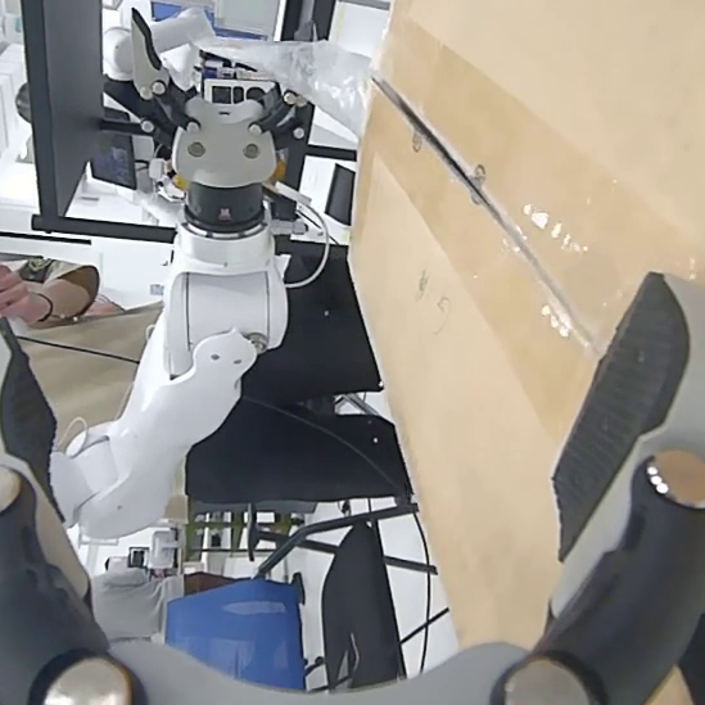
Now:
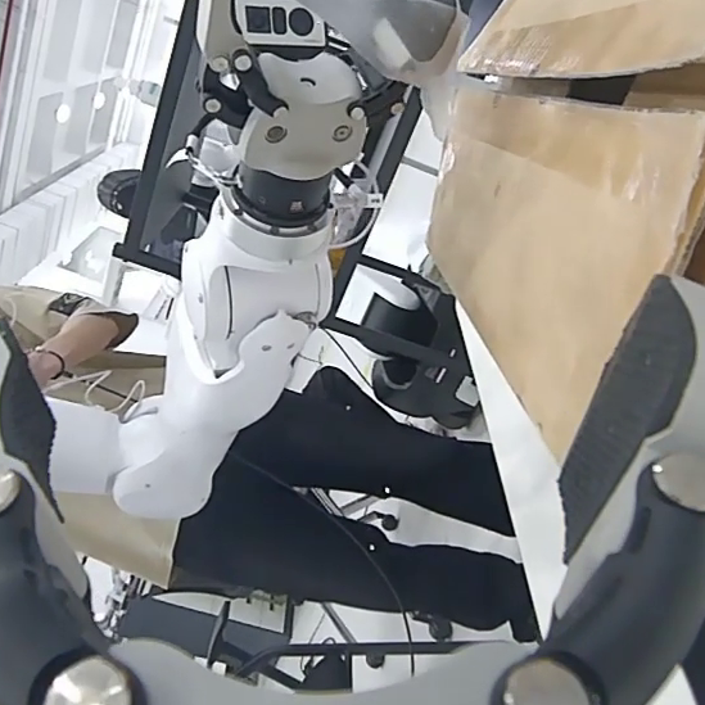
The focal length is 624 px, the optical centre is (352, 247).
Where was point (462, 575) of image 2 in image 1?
hidden
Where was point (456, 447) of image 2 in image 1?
hidden
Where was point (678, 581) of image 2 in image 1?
on the gripper
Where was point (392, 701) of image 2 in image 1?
on the gripper
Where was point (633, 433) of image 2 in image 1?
on the gripper
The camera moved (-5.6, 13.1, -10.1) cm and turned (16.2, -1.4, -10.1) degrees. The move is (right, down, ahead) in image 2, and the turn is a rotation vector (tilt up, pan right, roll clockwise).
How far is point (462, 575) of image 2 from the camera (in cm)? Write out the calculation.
Same point in image 1: hidden, so can't triangulate
Depth ≈ 111.4 cm
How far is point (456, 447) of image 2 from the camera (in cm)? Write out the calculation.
Same point in image 1: hidden, so can't triangulate
Depth ≈ 122.6 cm
